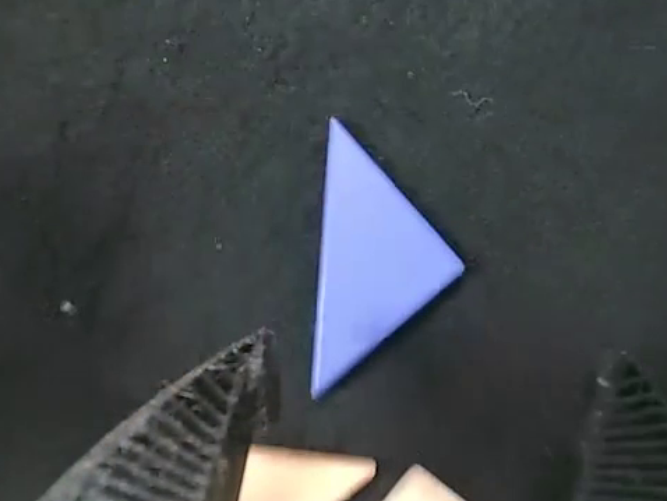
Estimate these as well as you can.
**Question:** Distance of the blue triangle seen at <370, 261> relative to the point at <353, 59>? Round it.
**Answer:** ~5 centimeters

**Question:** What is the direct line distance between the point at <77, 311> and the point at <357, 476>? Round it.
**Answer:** ~8 centimeters

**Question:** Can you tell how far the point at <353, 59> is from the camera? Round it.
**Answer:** ~17 centimeters

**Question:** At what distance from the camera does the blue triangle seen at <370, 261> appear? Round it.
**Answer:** ~16 centimeters

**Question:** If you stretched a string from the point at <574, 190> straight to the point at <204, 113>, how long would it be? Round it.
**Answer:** ~10 centimeters

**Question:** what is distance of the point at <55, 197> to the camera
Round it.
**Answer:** ~17 centimeters

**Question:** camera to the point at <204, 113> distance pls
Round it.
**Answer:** ~17 centimeters

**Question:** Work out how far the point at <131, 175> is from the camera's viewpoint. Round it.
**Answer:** ~17 centimeters

